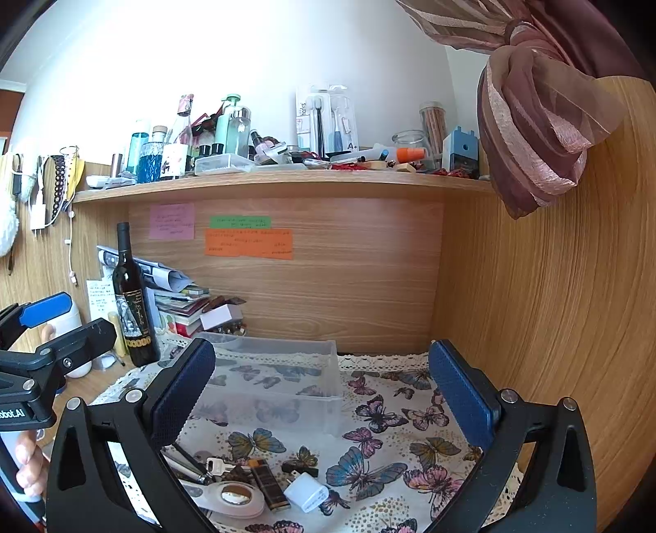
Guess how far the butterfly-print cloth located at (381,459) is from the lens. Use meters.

0.251 m.

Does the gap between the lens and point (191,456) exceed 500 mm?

No.

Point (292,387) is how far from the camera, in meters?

0.413 m.

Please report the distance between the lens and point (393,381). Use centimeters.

43.1 cm.

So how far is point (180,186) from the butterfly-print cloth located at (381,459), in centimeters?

45.5 cm.

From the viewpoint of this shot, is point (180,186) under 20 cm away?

No.

